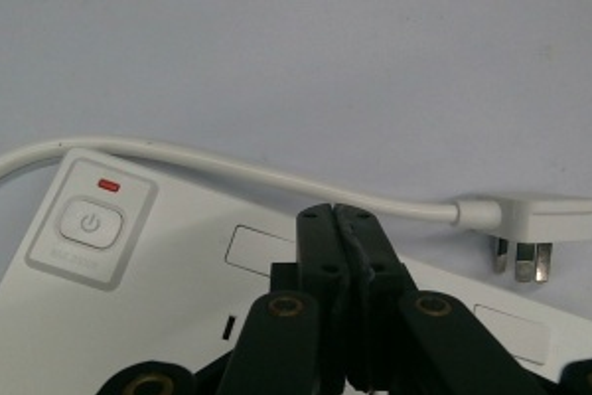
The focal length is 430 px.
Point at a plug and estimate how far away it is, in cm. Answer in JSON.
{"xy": [543, 220], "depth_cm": 15.7}
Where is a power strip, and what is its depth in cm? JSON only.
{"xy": [137, 279], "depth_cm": 13.6}
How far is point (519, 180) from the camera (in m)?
0.199
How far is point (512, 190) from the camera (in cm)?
19.7
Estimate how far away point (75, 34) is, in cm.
18.1
